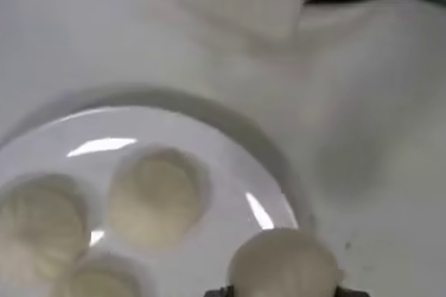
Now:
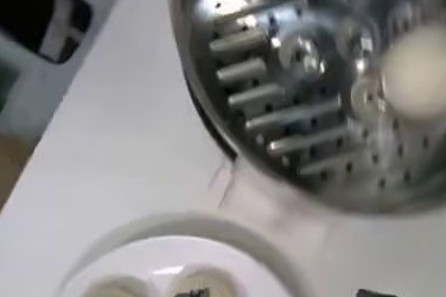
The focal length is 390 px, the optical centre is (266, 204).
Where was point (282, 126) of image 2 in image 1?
out of view
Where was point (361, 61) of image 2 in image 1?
out of view
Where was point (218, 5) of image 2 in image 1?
out of view
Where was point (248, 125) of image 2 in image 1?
out of view
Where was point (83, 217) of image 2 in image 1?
out of view
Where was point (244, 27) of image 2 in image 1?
out of view
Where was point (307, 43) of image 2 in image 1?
out of view
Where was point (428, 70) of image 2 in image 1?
out of view
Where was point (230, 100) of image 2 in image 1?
out of view
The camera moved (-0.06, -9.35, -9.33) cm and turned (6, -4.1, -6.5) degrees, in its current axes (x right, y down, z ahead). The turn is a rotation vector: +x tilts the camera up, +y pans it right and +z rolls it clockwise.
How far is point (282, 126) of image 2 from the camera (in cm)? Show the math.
Same point in image 1: out of view, so can't triangulate
Estimated depth ≈ 32.7 cm
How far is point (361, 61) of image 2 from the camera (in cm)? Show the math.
Same point in image 1: out of view, so can't triangulate
Estimated depth ≈ 33.3 cm
